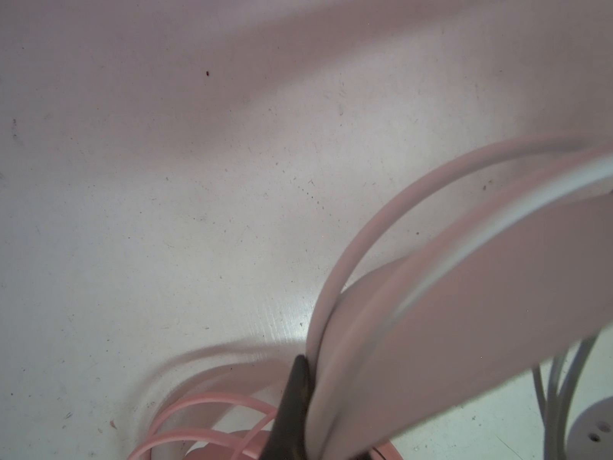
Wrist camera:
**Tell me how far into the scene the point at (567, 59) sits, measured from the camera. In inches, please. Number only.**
6.2

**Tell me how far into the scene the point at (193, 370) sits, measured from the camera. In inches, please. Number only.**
8.1

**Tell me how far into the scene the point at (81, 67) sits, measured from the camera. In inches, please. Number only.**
6.3

